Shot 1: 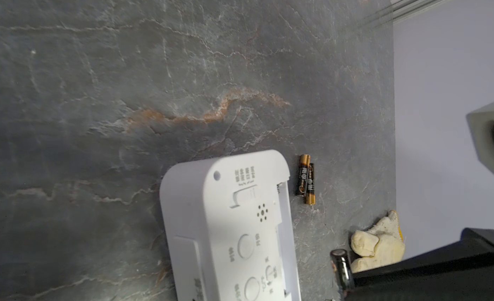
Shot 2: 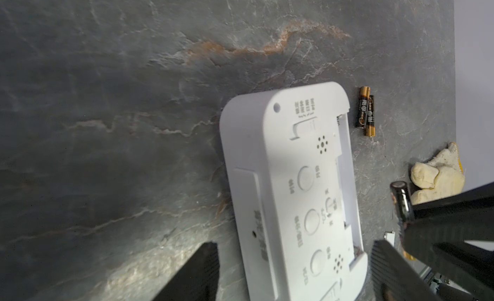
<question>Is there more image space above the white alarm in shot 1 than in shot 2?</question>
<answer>Yes.</answer>
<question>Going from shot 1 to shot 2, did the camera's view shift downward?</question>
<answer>Yes.</answer>
